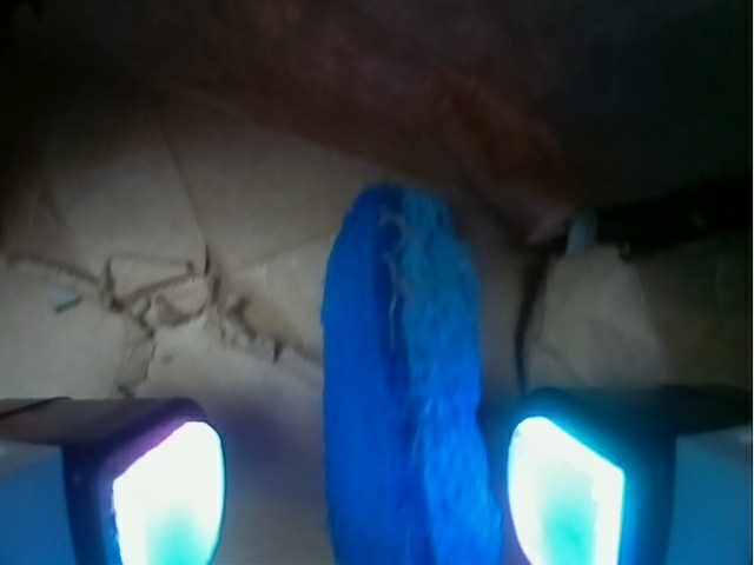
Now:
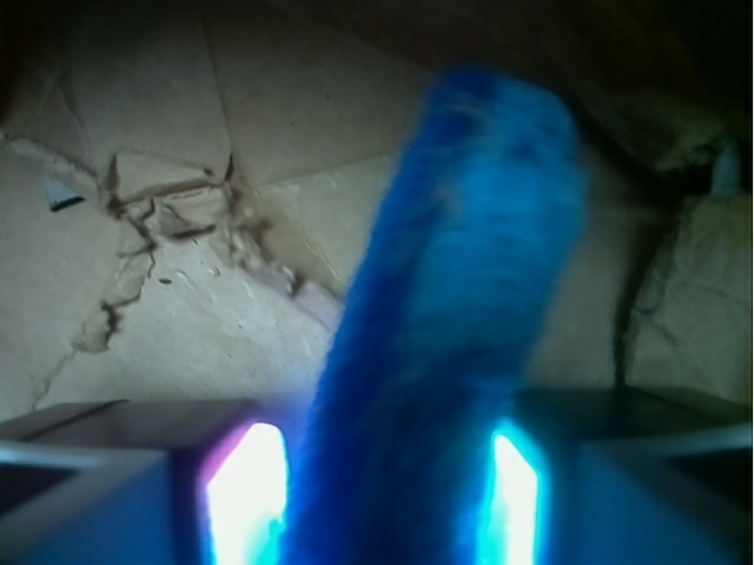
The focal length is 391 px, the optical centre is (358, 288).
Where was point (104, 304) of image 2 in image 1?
[119, 385]
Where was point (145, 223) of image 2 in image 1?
[145, 316]
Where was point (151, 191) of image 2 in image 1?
[145, 288]
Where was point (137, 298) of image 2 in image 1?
[145, 376]
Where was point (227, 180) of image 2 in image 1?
[208, 271]
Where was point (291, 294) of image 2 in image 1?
[274, 360]
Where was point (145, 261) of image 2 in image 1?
[148, 346]
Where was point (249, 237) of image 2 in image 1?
[234, 318]
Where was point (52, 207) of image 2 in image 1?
[56, 309]
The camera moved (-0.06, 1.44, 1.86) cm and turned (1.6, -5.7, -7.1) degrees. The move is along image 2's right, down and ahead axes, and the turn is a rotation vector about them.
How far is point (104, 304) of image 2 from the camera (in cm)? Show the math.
Match in image 1: (119, 385)
Lens distortion: too large to triangulate
Depth ≈ 6.8 cm
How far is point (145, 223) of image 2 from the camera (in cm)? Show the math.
Match in image 1: (145, 316)
Lens distortion: small
With the camera's turn undone = (145, 316) rotated by (-1.6, 5.7, 7.1) degrees = (190, 302)
Disparity in y = 302 − 223 = 79 px
Pixels from centre = 302 − 288 = 14 px
Depth = (focal length × move down − pixels from centre × move ahead) ÷ disparity = (391 × 1.44 − 14 × 1.86) ÷ 79 = (563.04 − 26.04) ÷ 79 = 537 ÷ 79 = 6.8 cm
